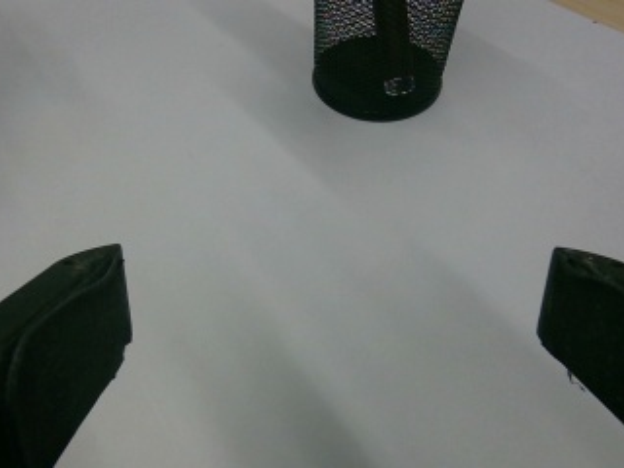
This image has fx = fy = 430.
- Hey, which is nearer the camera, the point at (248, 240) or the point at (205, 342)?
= point at (205, 342)
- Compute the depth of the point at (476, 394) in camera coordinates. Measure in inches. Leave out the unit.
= 7
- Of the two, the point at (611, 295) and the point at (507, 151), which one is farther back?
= point at (507, 151)
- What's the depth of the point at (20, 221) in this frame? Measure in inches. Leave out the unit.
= 9
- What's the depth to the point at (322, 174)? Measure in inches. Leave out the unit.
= 9
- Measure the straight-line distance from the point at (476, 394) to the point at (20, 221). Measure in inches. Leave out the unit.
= 9
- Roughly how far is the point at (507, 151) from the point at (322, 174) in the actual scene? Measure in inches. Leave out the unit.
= 4
